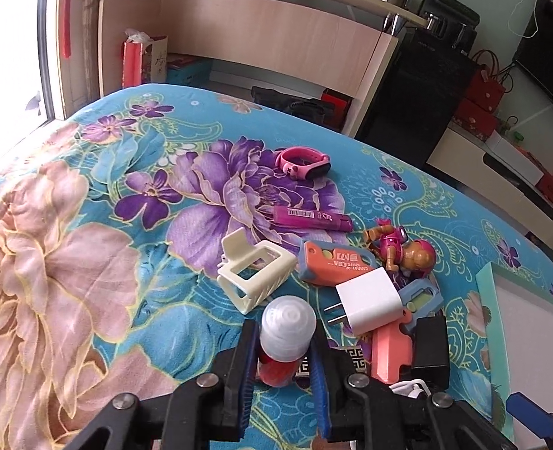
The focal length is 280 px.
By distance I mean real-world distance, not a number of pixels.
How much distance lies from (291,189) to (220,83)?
62.12 inches

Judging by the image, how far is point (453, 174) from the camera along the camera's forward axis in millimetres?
1234

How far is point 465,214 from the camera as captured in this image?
37.2 centimetres

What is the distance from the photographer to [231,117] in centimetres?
38.9

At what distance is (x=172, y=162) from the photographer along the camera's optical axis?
289 mm

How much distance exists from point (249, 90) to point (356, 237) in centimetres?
157.5

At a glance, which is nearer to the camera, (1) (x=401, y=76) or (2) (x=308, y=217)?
(2) (x=308, y=217)

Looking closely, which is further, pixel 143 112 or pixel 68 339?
pixel 143 112

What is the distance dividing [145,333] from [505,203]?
1761 millimetres

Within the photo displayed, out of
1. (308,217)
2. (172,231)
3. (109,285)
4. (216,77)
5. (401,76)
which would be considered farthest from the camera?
(216,77)

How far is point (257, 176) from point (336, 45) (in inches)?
47.98

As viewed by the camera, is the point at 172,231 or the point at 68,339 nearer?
the point at 68,339

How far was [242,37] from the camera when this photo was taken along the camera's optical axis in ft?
4.00

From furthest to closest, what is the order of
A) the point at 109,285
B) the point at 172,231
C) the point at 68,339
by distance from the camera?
the point at 172,231, the point at 109,285, the point at 68,339

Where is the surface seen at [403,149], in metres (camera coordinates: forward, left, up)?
(1.227, -0.616, 0.381)

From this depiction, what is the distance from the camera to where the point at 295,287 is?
22.3cm

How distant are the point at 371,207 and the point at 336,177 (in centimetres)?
6.1

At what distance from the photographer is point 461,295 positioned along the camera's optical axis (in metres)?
0.26

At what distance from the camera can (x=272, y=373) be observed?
107mm

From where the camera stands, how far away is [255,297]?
18.1 centimetres

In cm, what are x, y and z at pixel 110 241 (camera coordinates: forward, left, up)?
(20.4, 14.1, -1.0)

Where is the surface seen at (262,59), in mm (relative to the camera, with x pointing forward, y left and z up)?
(1290, 75, 884)

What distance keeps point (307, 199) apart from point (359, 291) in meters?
0.13
